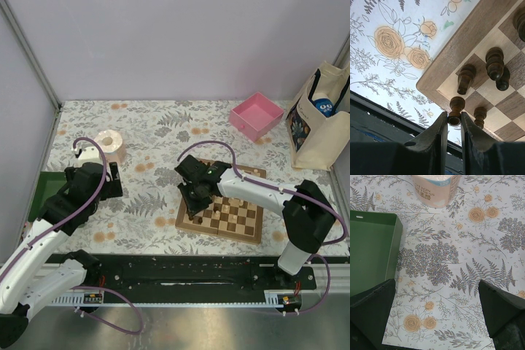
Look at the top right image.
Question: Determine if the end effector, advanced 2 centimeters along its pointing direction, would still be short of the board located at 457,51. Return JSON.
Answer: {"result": true}

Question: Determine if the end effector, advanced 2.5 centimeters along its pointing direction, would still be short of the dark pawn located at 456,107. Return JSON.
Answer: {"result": false}

